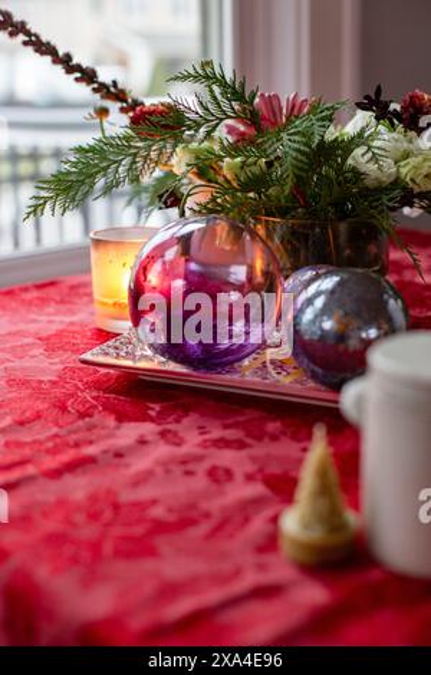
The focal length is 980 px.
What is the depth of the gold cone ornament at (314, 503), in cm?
65.9
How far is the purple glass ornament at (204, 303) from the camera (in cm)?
98.5
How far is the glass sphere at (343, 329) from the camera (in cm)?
89.2
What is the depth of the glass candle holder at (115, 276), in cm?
124.9
